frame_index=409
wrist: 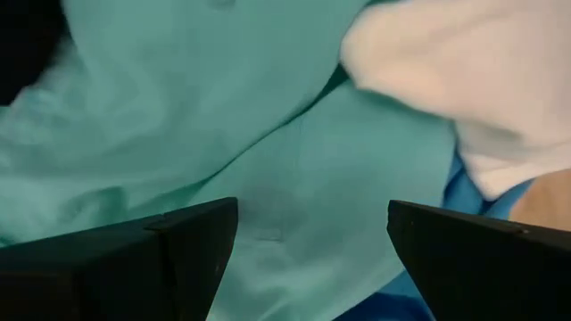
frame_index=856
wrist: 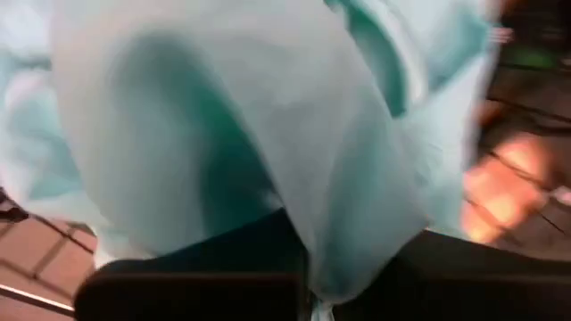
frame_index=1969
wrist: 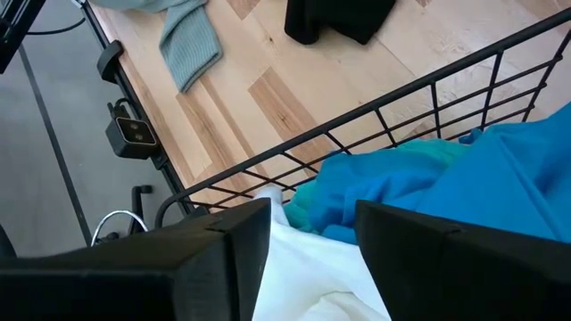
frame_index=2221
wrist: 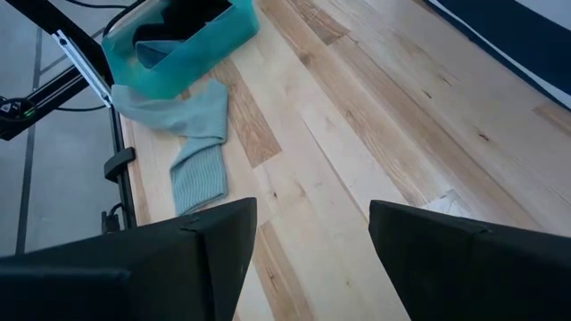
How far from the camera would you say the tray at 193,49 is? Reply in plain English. About 46.2 centimeters.
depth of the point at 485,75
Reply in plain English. Somewhere near 32.5 centimeters.
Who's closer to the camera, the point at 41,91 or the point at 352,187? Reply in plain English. I'd say the point at 352,187.
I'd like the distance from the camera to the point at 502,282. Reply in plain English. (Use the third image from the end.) The point at 502,282 sits about 3.8 centimeters away.
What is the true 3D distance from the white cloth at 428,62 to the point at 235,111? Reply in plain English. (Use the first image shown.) About 8.3 centimeters apart.
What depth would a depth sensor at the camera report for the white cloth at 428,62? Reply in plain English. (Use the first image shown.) It's about 11.6 centimeters away.
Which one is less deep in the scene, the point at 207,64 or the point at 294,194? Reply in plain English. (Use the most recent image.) The point at 294,194 sits closer.
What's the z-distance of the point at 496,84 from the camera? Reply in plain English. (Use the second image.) The depth is 21.0 centimeters.
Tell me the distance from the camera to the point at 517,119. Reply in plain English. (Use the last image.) That's 29.4 centimeters.
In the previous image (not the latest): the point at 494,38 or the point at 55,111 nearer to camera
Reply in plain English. Pretty sure it's the point at 494,38.
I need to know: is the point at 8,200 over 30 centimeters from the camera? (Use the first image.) No.
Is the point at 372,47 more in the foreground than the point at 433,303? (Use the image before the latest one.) No.
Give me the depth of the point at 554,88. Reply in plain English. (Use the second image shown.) Around 21.1 centimeters.
